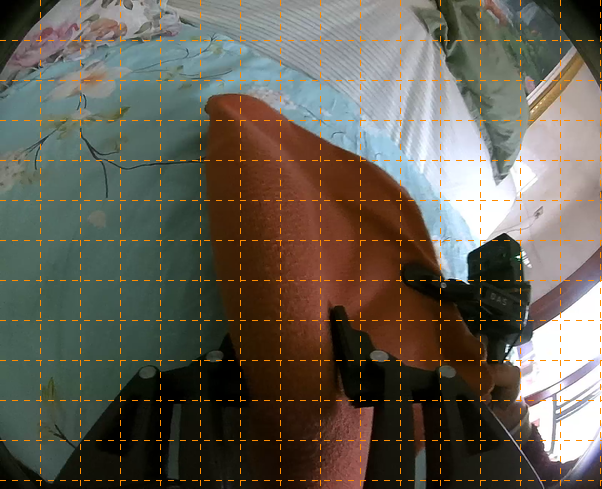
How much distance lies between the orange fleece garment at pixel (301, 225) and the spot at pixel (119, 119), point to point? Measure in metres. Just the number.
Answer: 0.180
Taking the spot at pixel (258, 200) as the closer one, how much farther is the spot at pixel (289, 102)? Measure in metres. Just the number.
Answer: 0.183
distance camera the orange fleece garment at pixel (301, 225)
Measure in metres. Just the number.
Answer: 0.112
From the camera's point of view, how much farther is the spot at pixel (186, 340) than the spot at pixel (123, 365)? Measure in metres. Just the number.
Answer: 0.025
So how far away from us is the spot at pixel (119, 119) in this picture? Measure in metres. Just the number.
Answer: 0.128
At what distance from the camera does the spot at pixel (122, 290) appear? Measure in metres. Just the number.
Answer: 0.092
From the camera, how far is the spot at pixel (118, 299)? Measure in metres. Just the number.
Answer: 0.089
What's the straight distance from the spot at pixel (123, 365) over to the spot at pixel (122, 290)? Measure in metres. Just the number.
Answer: 0.037
